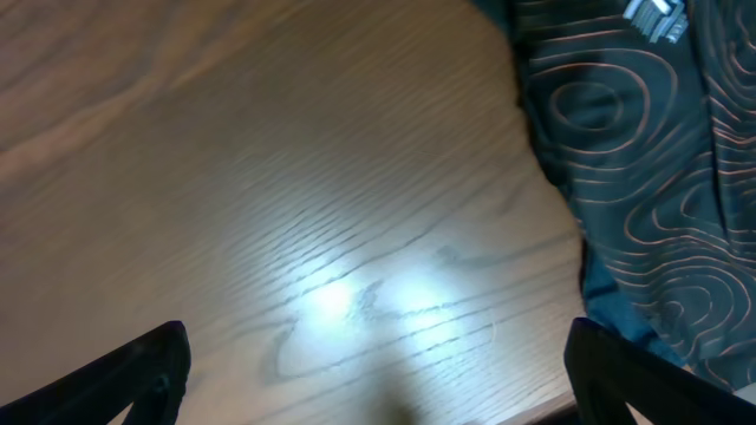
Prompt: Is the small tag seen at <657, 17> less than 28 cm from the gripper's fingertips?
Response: Yes

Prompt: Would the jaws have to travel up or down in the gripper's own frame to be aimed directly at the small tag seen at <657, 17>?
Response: Up

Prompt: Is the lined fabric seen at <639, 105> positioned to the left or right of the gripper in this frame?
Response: Right!

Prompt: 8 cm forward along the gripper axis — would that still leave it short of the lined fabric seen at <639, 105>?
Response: Yes

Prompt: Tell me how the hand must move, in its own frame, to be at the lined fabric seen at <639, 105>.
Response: Right by 15.1 cm, up by 3.6 cm, forward by 15.2 cm

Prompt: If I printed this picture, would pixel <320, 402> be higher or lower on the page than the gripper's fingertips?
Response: Lower

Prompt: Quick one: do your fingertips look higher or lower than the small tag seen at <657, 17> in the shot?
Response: Lower

